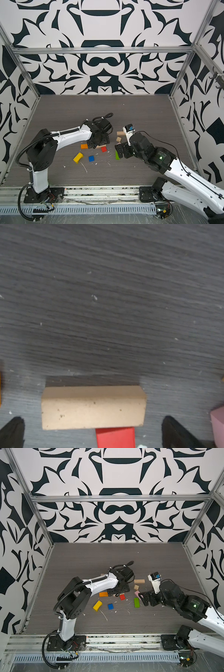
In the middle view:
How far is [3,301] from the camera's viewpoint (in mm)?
91

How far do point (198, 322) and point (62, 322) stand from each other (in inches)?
3.92

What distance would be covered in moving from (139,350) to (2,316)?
0.324 feet

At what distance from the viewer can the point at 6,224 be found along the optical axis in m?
0.082

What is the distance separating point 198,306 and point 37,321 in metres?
0.115

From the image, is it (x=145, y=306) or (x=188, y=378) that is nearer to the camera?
(x=145, y=306)

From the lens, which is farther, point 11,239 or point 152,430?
point 152,430

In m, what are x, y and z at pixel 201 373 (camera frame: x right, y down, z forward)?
(0.071, 0.029, 0.139)

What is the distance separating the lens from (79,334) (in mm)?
108

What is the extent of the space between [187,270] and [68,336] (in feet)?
0.304

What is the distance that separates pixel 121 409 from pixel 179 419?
0.210 ft

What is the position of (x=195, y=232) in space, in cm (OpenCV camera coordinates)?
(5.3, -6.3, 11.2)

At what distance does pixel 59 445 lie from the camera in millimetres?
124

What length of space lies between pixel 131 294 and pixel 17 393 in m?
0.107

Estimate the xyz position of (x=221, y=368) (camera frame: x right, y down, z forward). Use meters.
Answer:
(0.088, 0.025, 0.142)

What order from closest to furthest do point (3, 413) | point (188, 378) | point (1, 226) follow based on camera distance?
point (1, 226)
point (3, 413)
point (188, 378)

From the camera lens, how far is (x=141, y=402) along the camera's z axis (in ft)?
0.379

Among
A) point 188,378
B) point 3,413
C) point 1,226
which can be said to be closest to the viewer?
point 1,226

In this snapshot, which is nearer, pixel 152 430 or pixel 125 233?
pixel 125 233

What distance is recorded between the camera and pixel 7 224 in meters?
0.082

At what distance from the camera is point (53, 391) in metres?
0.106

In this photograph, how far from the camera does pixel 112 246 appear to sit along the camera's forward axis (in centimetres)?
10.1

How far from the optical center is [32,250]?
8.9 centimetres
